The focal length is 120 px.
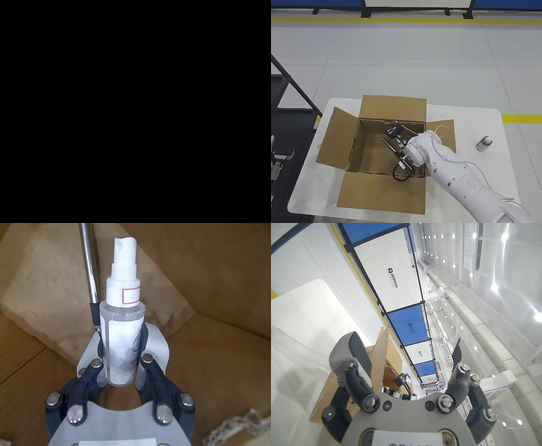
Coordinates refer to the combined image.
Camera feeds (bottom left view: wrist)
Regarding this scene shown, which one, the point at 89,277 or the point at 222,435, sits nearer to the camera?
the point at 222,435

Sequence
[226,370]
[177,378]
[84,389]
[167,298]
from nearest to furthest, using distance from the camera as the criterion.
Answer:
1. [84,389]
2. [226,370]
3. [177,378]
4. [167,298]

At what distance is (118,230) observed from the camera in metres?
0.14

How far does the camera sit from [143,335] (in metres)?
0.11

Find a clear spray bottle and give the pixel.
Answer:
(123, 313)

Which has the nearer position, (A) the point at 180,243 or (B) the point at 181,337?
(A) the point at 180,243

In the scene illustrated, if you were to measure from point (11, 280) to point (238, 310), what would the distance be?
0.943 ft

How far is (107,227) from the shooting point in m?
0.14

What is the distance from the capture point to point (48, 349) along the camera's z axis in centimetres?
20.5

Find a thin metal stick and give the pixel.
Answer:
(89, 261)

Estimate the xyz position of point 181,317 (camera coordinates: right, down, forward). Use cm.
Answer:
(7.3, -2.5, 20.0)

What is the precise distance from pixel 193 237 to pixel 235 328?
10.4 cm

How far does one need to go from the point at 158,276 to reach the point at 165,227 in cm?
8.8

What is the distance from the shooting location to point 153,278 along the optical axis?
0.563ft

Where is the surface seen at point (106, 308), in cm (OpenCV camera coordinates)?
(-2.5, -2.1, 10.0)

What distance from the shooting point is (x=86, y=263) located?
142 millimetres

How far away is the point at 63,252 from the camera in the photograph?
0.486 feet

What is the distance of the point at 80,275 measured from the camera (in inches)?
6.39

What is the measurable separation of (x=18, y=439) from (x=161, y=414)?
0.514ft
